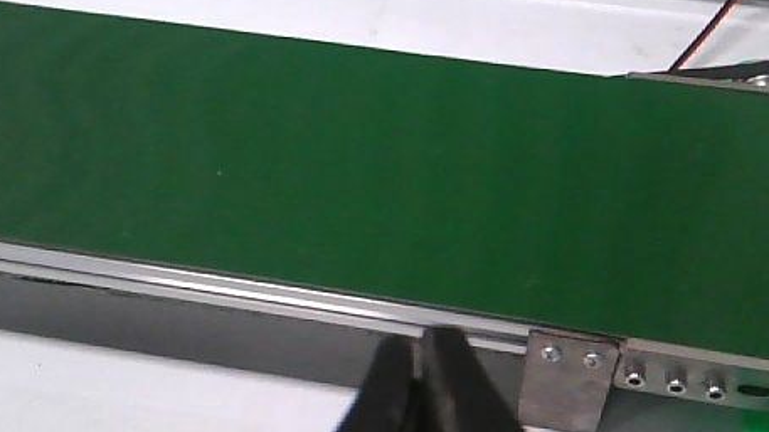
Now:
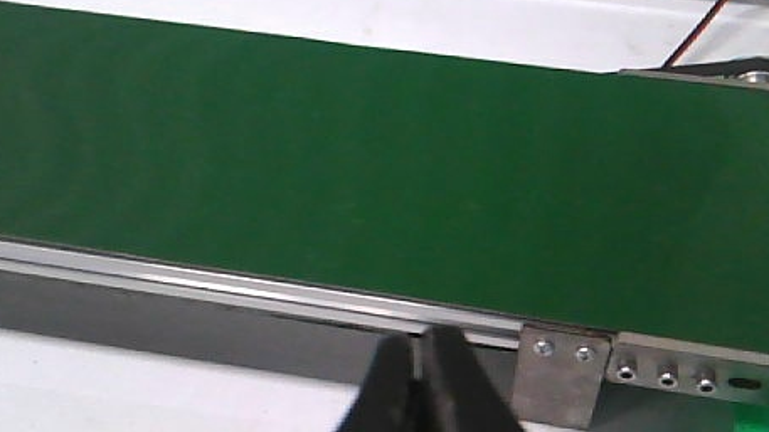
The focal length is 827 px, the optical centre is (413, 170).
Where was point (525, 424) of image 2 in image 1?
[530, 428]
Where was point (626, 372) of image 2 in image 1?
[635, 378]
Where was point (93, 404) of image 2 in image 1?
[95, 407]
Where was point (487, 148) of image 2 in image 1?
[493, 151]
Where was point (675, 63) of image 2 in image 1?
[683, 66]
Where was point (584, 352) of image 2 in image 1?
[592, 358]
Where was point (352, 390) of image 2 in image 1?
[354, 392]
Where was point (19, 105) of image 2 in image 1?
[22, 105]
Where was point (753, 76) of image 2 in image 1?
[761, 80]
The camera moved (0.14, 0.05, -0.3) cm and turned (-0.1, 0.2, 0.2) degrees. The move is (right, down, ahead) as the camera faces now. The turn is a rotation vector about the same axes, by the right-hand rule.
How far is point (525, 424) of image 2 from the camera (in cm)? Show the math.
In image 1: (530, 428)
Lens distortion: small
Without the rotation = (530, 428) rotated by (0.1, -0.2, -0.2) degrees = (528, 426)
Disparity in x = 528 − 525 = 3 px, too small to triangulate
Estimated depth ≈ 35.7 cm
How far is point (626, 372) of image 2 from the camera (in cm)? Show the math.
In image 1: (635, 378)
Lens distortion: small
Without the rotation = (635, 378) rotated by (0.1, -0.2, -0.2) degrees = (633, 376)
Disparity in x = 633 − 626 = 7 px, too small to triangulate
Estimated depth ≈ 30.8 cm
